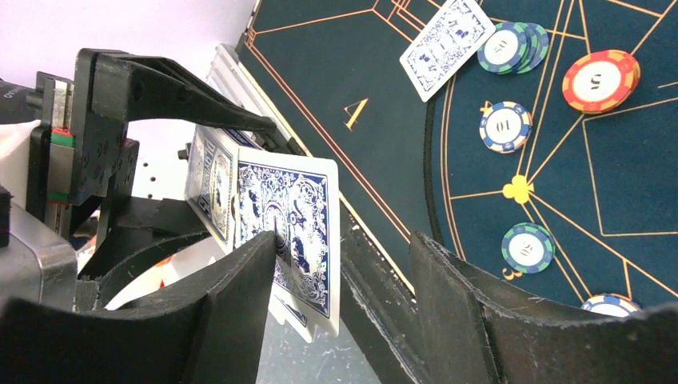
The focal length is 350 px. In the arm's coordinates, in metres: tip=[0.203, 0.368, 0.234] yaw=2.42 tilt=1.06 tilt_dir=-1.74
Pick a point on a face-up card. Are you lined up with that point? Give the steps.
Face-up card: at (460, 28)
Spot straight below the gripper: (340, 258)
Gap right in the image ≈ -0.030 m, ignoring height (the point only appears right of the landing spot because of the viewpoint)
Gap up in the image ≈ 0.183 m
Image right, in the arm's axes = (cos(yaw), sin(yaw)) = (cos(2.42), sin(2.42)) = (-0.751, 0.661)
Image up, in the arm's axes = (-sin(yaw), cos(yaw)) = (-0.661, -0.751)
Move = gap right * image right + gap up * image up = -0.030 * (-0.751, 0.661) + 0.183 * (-0.661, -0.751) = (-0.098, -0.157) m
New position = tip + move = (0.203, 0.368) + (-0.098, -0.157) = (0.105, 0.211) m
Length of the move = sqrt((-0.098)^2 + (-0.157)^2) = 0.185 m
Lined up (within 0.02 m)? 0.185 >= 0.02, so no
